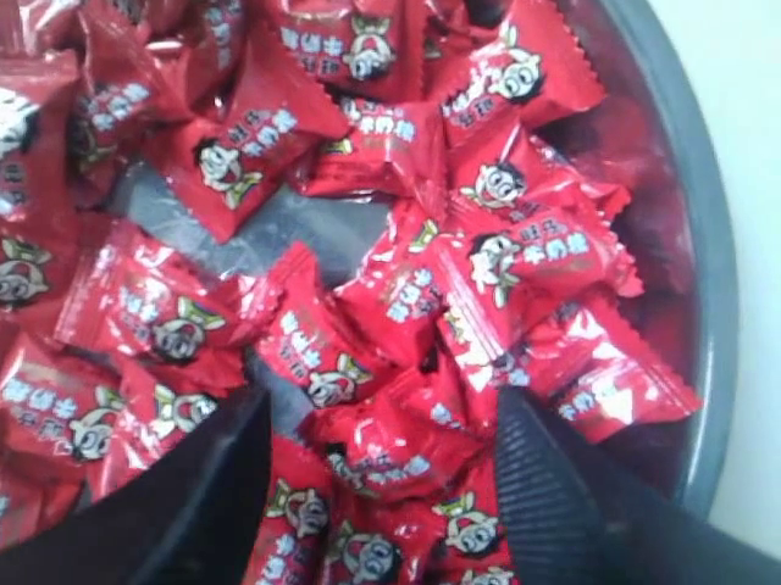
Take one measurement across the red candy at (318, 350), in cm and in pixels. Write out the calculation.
Physical span ≈ 3.4 cm
Edges: (267, 277), (353, 400)
Apparent span = √((353 − 267)² + (400 − 277)²) = 150 px
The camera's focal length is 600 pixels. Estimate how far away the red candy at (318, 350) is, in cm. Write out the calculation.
Distance = focal length × physical span / apparent span = 600 × 3.4 / 150 = 13.6 cm
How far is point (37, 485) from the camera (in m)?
0.132
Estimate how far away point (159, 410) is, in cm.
12.5
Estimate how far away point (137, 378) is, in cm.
12.7
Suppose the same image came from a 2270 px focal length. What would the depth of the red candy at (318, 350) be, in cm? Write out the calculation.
Distance = focal length × physical span / apparent span = 2270 × 3.4 / 150 = 51.5 cm
